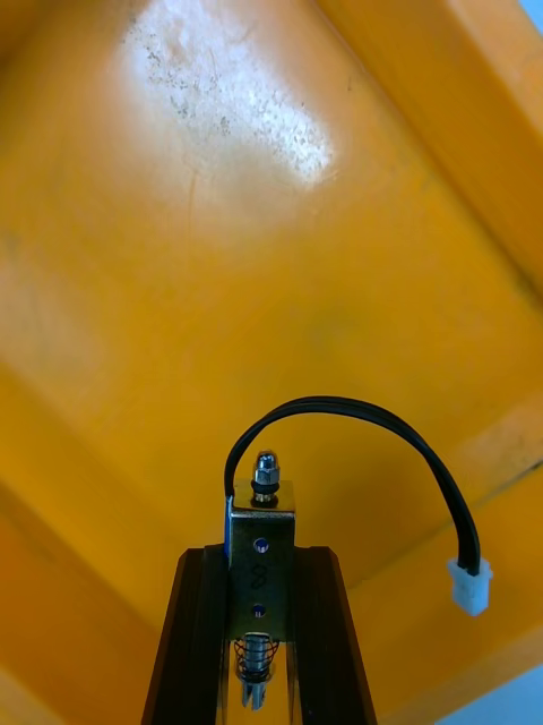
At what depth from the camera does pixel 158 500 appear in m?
0.235

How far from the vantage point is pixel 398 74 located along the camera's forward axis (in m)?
0.167

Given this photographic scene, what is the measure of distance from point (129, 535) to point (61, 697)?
0.072m

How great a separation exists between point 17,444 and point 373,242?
0.207 metres

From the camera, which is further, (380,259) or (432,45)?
(380,259)

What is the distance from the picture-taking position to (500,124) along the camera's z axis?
141 mm

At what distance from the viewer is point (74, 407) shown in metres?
0.226

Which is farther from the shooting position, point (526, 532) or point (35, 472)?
point (35, 472)

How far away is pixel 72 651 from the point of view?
0.211 meters

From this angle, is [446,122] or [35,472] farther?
[35,472]

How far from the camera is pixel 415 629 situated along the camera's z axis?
0.639 ft

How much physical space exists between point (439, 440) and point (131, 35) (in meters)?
0.229

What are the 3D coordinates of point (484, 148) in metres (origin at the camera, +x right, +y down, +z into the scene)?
(0.080, -0.072, 0.156)

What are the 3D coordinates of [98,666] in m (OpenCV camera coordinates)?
(-0.080, 0.155, 0.216)

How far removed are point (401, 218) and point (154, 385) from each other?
14.0 centimetres

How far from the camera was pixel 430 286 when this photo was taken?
0.662 ft

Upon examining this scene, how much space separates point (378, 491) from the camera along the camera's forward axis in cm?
22.5

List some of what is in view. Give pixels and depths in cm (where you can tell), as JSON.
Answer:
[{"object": "yellow bin", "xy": [170, 227], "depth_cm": 20.3}, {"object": "looped black cable", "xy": [361, 415]}]
